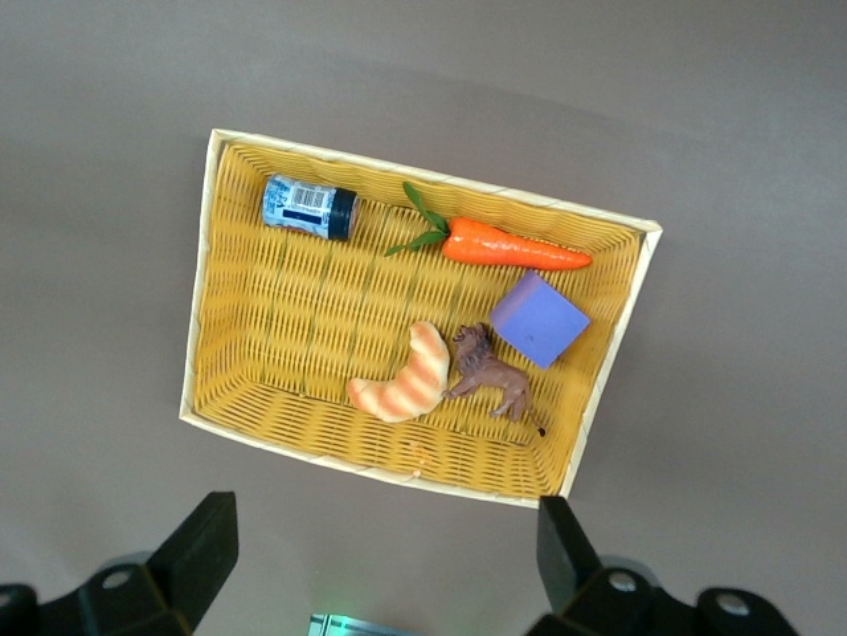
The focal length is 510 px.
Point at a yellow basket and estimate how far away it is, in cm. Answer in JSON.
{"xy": [298, 314], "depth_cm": 52.2}
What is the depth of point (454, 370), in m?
0.523
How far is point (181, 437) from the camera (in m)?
0.568
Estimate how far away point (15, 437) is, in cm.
57.6
